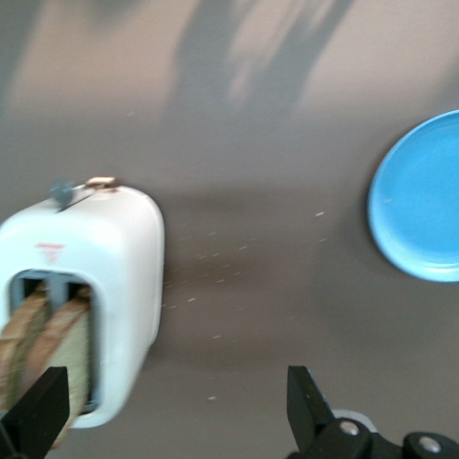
**Check the wrist cam and decide if the hand goes up or down to aim at the blue plate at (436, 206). Return JSON.**
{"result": "up"}

**Before grasping the blue plate, should you move the gripper right? Return JSON.**
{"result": true}

**How should I move, left or right, to get my gripper in line with the toaster? Return JSON.**
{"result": "left"}

**Sideways, where's the brown toast slice at (5, 356) compared to the fingertips (mm)? Return JSON. Positive means right.**
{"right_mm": -142}

**What depth does the camera see the brown toast slice at (5, 356) at (mm)? Return JSON.**
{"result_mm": 283}

**How far in the gripper's pointing direction does the toaster lie beyond the fingertips (mm)? Return JSON.**
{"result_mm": 151}

**If the gripper moves 200mm in the direction it points, is it still short of the blue plate, or not? Return JSON.**
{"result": true}

